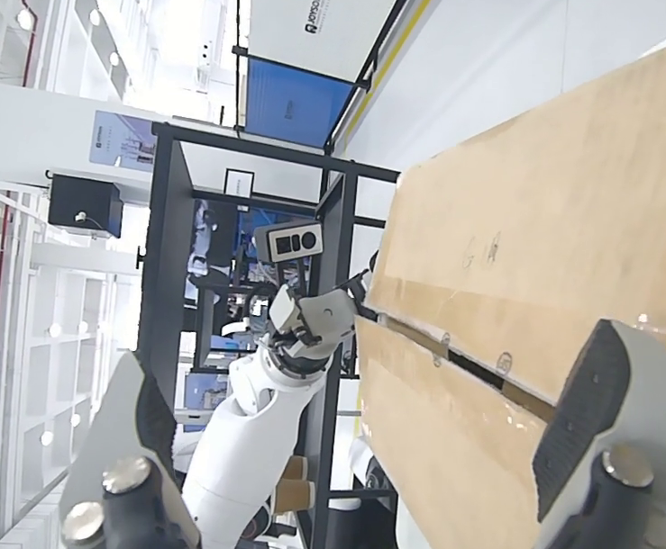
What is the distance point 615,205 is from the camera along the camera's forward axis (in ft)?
0.412

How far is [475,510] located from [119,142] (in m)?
3.722

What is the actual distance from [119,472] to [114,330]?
19.602ft

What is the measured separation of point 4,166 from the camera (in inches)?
131.07

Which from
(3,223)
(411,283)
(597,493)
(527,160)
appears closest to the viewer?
(597,493)

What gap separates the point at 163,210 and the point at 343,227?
0.305 meters

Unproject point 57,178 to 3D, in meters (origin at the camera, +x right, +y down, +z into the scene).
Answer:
(-2.049, -0.683, 3.429)

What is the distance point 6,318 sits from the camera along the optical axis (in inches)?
183.83

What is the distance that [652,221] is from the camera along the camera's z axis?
11.1 cm

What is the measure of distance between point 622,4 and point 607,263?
132.1 cm

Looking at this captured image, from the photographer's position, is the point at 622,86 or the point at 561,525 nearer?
the point at 561,525

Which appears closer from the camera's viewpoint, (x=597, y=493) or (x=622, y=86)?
(x=597, y=493)

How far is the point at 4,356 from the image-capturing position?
4.651 metres

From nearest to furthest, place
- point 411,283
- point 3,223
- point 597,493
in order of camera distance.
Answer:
point 597,493 → point 411,283 → point 3,223

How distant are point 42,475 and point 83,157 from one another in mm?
3876

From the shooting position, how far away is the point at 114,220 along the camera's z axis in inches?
143.04

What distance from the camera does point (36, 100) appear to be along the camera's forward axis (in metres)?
3.253

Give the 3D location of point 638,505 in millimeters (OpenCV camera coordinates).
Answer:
(48, 37, 61)

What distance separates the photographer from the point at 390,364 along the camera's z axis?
30.0cm

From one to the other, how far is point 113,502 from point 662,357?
0.104 m

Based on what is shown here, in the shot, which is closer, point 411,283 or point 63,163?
point 411,283

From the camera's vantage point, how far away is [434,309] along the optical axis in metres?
0.243

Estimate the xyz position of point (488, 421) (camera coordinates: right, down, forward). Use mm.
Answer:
(64, 64, 175)
